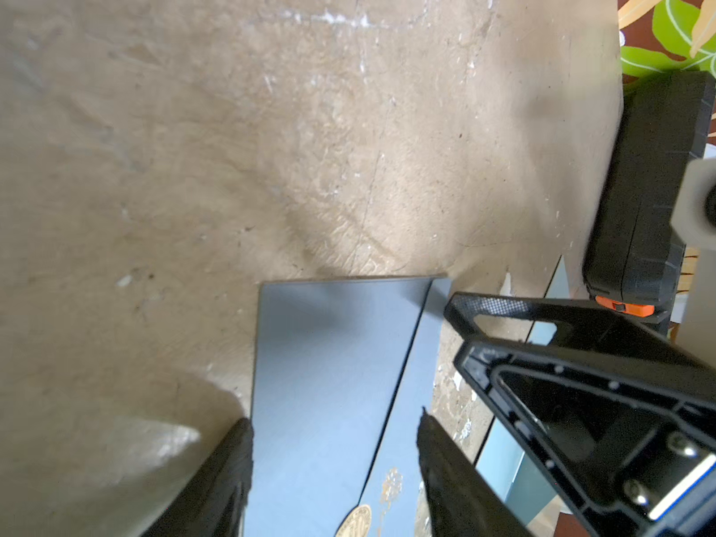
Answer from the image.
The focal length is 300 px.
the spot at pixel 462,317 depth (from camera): 168 mm.
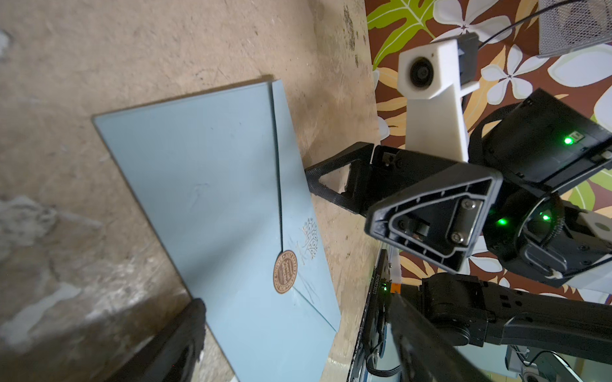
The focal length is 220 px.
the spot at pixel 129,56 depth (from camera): 76 mm.
